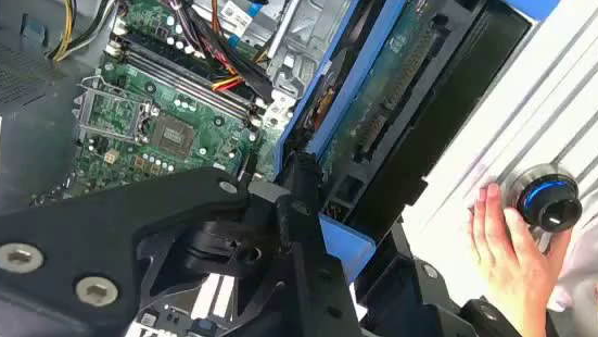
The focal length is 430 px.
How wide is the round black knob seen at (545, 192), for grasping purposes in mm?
67 mm
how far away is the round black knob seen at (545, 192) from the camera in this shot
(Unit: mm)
466 mm
